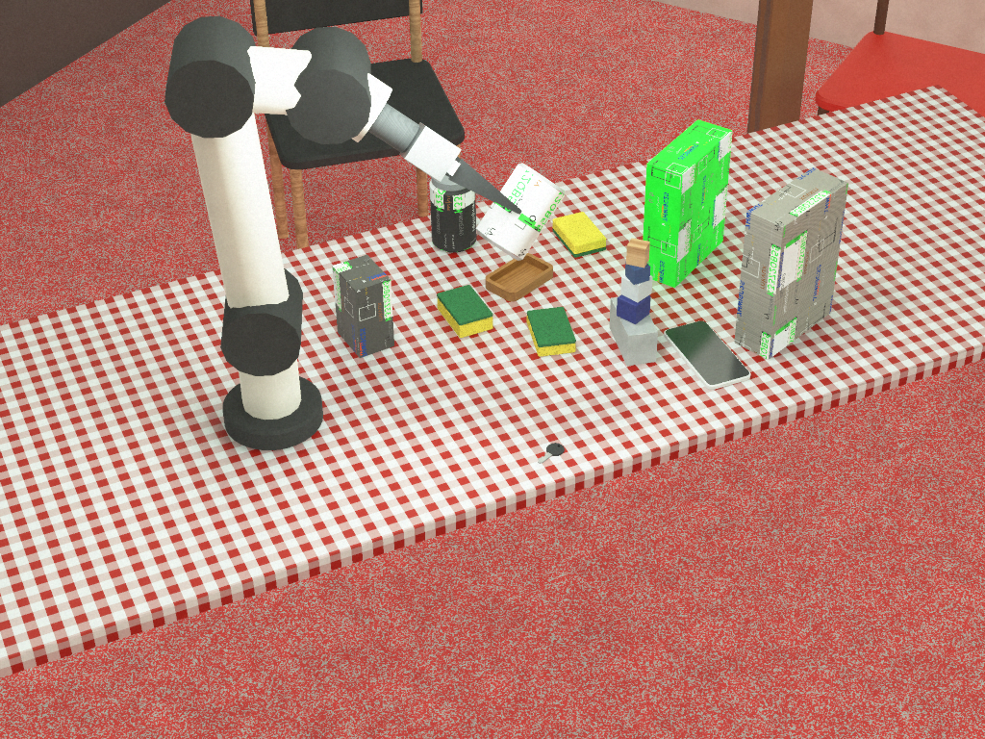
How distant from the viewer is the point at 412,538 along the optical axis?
7.431 feet

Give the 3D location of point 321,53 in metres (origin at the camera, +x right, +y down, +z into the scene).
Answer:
(-0.214, -0.396, 2.132)

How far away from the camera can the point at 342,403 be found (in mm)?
2464

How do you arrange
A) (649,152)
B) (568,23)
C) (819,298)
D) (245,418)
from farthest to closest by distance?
1. (568,23)
2. (649,152)
3. (819,298)
4. (245,418)

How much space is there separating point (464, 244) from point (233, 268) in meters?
0.609

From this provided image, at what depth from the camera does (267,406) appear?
7.767ft

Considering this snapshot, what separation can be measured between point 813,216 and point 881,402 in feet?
5.152

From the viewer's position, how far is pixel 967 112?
122.52 inches

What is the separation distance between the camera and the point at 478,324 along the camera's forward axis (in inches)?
101.68

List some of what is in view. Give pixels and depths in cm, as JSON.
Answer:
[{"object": "jar", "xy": [452, 216], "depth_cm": 271.8}]

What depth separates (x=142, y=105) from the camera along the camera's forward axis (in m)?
5.060

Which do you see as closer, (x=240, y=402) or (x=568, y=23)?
(x=240, y=402)

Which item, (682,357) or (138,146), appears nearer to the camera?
(682,357)

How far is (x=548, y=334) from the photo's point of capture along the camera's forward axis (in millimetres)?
2550

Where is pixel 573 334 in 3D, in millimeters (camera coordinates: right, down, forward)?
(122, -53, 2551)

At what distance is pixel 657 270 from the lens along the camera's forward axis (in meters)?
2.684

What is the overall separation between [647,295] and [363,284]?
1.374 feet

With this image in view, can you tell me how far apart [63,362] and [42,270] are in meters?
1.919
